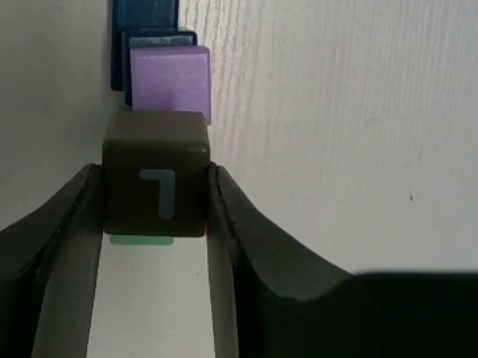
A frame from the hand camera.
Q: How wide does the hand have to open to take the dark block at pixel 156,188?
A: 0.028 m
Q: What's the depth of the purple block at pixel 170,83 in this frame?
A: 0.194 m
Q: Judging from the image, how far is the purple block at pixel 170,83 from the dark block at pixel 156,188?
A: 0.061 m
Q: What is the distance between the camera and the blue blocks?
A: 0.231 m
